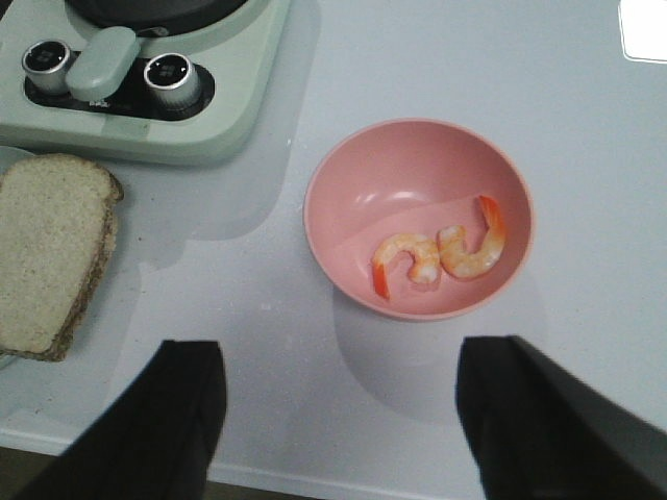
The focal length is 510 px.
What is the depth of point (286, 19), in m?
0.459
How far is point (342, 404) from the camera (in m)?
0.318
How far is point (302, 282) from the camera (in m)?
0.354
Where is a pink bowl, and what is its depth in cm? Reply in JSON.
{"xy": [403, 176], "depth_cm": 36.2}
